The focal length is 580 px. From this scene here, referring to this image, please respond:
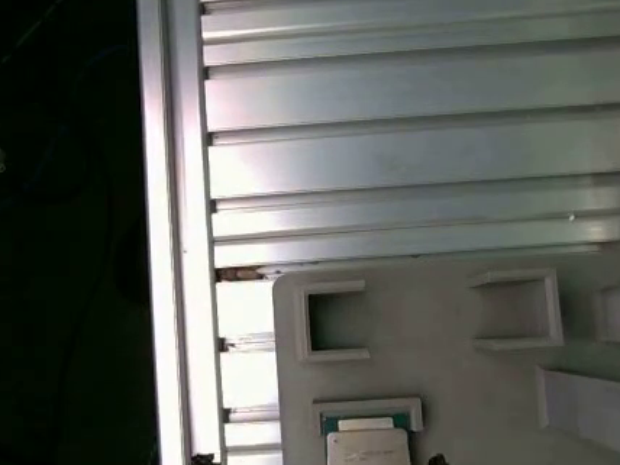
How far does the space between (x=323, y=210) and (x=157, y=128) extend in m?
0.108

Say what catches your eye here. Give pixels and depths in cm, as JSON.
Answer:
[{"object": "grey fixture", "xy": [478, 409], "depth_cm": 30.8}, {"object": "ribbed aluminium worktop", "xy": [449, 119], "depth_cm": 34.0}]

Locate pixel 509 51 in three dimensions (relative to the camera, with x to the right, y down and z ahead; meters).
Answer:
(0.115, -0.104, 0.346)

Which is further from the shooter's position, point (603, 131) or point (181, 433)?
point (603, 131)

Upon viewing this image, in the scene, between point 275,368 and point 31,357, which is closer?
point 275,368

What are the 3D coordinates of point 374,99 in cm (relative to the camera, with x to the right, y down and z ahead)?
(3.7, -7.7, 34.2)

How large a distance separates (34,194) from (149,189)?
36.73 inches

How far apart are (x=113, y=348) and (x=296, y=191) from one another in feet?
2.917

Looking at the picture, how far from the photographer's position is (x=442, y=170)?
33.5cm

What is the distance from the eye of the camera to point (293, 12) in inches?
13.82

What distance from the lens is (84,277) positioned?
1118mm

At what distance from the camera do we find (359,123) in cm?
34.0

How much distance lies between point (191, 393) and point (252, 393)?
0.114ft

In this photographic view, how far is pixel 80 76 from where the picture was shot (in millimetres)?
1178

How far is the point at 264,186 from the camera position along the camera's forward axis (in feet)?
1.096

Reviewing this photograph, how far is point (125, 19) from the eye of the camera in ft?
3.928

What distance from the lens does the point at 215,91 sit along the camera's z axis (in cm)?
34.4
